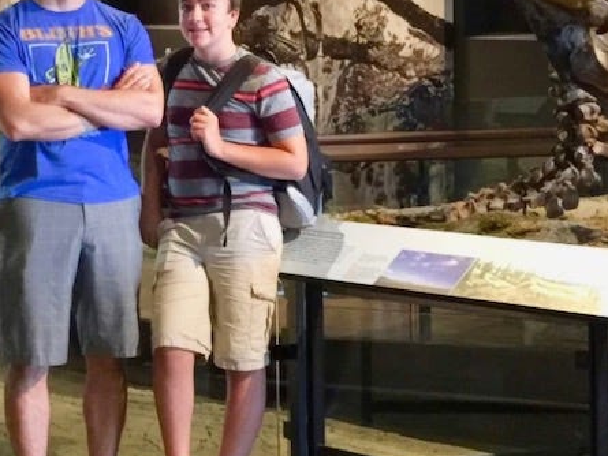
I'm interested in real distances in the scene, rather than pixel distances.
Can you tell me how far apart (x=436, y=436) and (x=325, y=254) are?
0.84 meters

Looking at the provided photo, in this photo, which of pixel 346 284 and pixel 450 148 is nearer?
pixel 346 284

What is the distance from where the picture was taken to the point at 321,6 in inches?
388

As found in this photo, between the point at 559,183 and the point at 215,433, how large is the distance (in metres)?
1.40

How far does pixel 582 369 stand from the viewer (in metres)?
3.73

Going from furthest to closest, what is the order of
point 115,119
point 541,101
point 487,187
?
point 541,101 → point 487,187 → point 115,119

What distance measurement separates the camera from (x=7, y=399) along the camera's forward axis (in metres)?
3.48

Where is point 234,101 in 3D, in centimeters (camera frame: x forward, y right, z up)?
(346, -16, 29)

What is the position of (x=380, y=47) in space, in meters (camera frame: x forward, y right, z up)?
(9.34, 0.47, 1.12)

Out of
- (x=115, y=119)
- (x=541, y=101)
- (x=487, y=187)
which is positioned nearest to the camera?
(x=115, y=119)

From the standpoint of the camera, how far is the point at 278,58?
32.7ft

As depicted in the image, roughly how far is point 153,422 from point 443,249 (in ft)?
3.85

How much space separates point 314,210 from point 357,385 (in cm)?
78

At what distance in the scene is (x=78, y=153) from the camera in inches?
133

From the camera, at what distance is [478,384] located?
4225 mm

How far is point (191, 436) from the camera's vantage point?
4291 millimetres

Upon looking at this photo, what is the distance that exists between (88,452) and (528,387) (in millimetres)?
1169

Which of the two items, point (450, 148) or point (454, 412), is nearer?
point (454, 412)

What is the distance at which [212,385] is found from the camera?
4.33 meters

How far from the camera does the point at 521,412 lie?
4.09 metres

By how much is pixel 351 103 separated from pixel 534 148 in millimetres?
4180

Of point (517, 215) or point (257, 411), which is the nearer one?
point (257, 411)

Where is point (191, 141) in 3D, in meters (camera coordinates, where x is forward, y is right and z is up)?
(3.50, -0.26, 0.20)
